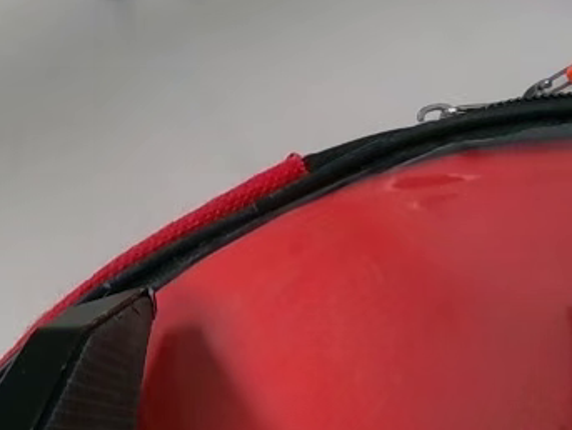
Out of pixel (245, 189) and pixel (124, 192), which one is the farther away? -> pixel (124, 192)
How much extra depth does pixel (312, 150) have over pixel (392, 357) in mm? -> 51 mm
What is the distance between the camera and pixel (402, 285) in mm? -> 109 mm
